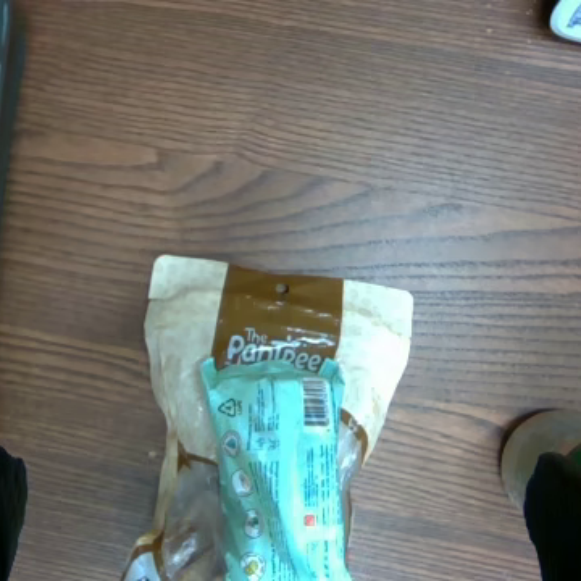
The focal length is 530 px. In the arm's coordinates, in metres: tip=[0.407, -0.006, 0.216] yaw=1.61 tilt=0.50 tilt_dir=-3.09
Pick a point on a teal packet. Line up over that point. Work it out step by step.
Teal packet: pixel (273, 401)
Going straight down, the gripper lands at: (270, 370)
Offset right in the picture ~ 0.002 m
Offset up in the picture ~ -0.015 m
Picture right, in the arm's axes = (cos(yaw), sin(yaw)) = (cos(1.61), sin(1.61)) = (-0.039, 0.999)
Picture up, in the arm's axes = (-sin(yaw), cos(yaw)) = (-0.999, -0.039)
Move = offset right * picture right + offset up * picture up = 0.002 * (-0.039, 0.999) + (-0.015) * (-0.999, -0.039) = (0.015, 0.003) m
Goal = tip + move = (0.407, -0.006) + (0.015, 0.003) = (0.422, -0.003) m
Length of the move = sqrt(0.015**2 + 0.003**2) = 0.015 m
Lined up already (within 0.02 m)? 0.015 < 0.02, so yes
